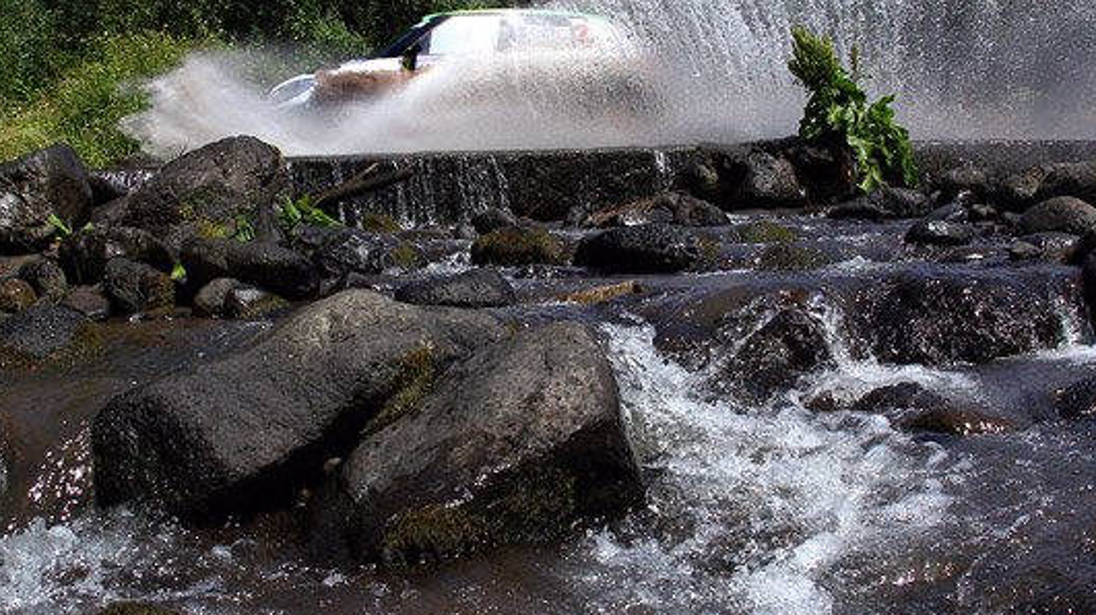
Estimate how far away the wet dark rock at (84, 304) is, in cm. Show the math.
Edges: (66, 291), (109, 312)
Real size: about 33.1 cm
Size in pixels = sqrt((109 - 66)^2 + (312 - 291)^2) = 48 px
Focal length: about 1480 px
Distance = focal length * real size / size in pixels = 1480 * 33.1 / 48 = 1020.6 cm
